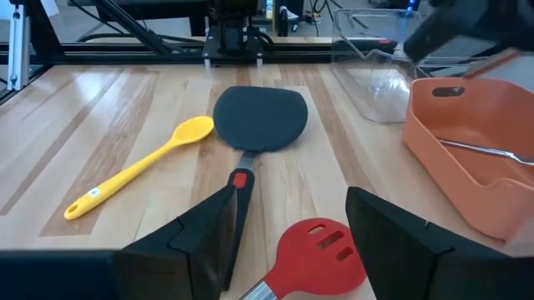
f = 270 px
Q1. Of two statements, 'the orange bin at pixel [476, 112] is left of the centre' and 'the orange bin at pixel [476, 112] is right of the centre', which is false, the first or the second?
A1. the first

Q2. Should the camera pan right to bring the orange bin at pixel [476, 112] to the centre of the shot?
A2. yes

